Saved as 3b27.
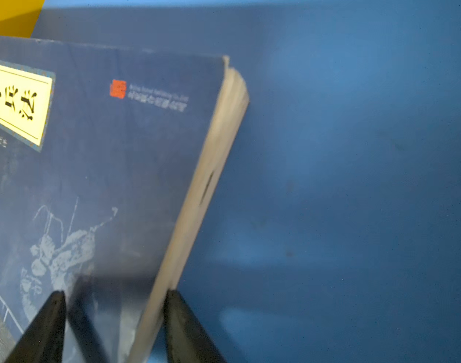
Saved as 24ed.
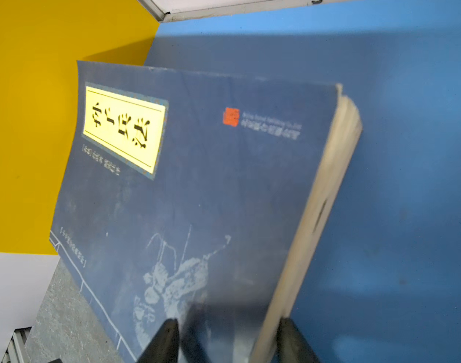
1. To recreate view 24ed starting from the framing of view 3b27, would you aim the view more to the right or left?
Left
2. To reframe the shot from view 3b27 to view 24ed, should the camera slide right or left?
Left
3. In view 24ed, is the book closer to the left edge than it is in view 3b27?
No
